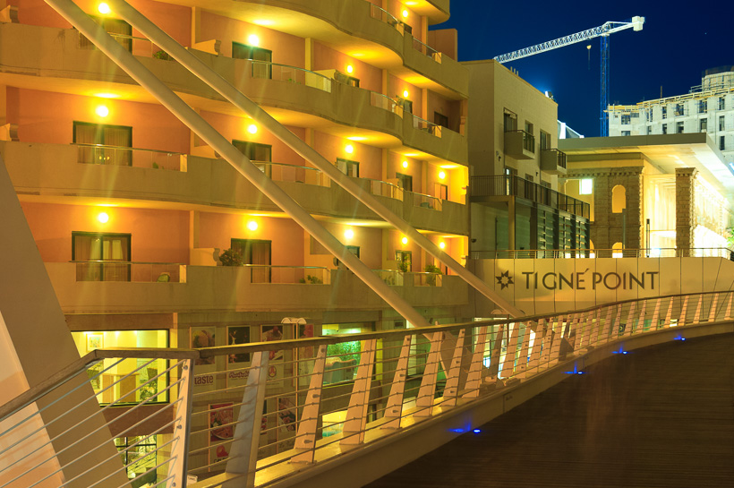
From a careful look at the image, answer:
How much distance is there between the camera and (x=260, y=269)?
84.7ft

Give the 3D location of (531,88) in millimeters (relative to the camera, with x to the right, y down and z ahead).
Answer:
(8009, -7591, 45075)

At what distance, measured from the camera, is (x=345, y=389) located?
2797cm

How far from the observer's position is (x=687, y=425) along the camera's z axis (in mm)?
10101

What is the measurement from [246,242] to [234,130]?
3.18m

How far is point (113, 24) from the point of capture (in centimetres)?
2360

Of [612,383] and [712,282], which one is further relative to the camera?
[712,282]

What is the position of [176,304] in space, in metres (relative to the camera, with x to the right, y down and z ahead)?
(-4.62, 1.49, 23.02)

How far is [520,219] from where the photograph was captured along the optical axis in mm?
42787

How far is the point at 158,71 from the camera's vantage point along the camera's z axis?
76.6 ft

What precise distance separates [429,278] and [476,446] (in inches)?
888

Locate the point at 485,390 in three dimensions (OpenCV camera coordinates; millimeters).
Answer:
(1499, 1854, 11653)

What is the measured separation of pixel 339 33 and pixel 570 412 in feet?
63.2

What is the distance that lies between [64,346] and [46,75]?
54.3 feet

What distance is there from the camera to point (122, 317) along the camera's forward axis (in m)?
22.8

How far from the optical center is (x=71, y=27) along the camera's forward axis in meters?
22.8

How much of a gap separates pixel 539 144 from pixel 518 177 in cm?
475

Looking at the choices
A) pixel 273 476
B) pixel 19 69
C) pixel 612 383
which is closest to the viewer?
pixel 273 476

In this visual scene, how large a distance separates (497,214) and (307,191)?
1704cm

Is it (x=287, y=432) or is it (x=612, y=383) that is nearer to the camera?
(x=612, y=383)

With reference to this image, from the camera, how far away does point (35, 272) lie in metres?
7.10

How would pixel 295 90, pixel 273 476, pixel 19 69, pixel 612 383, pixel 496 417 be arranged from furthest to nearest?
1. pixel 295 90
2. pixel 19 69
3. pixel 612 383
4. pixel 496 417
5. pixel 273 476
